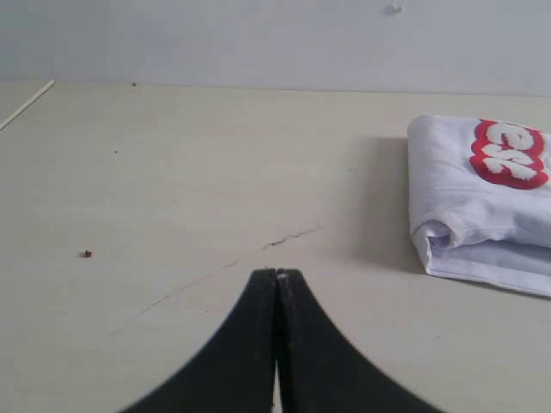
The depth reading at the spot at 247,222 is 40.9cm.
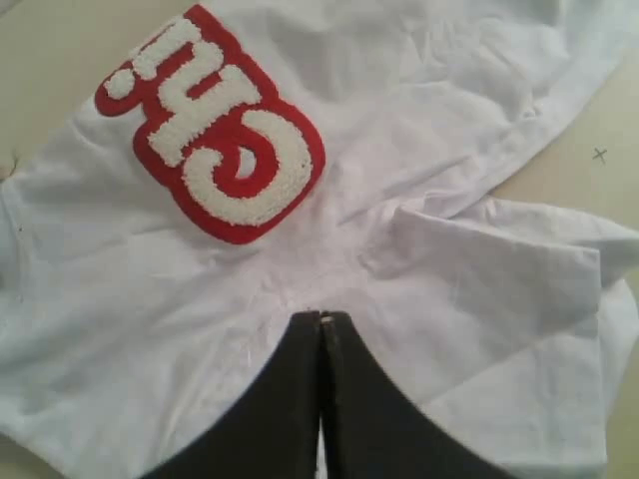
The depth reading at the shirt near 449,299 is 25.9cm.
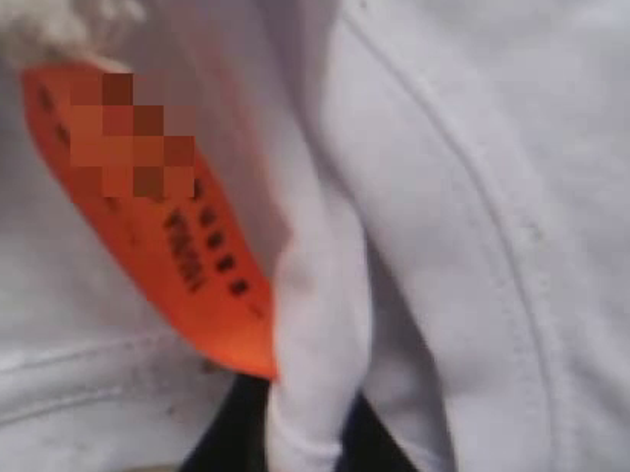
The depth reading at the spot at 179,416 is 13.0cm.
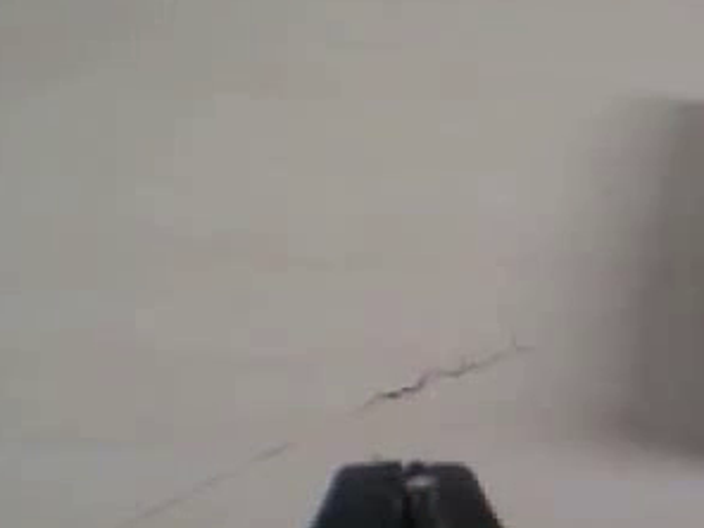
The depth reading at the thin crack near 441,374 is 39.4cm.
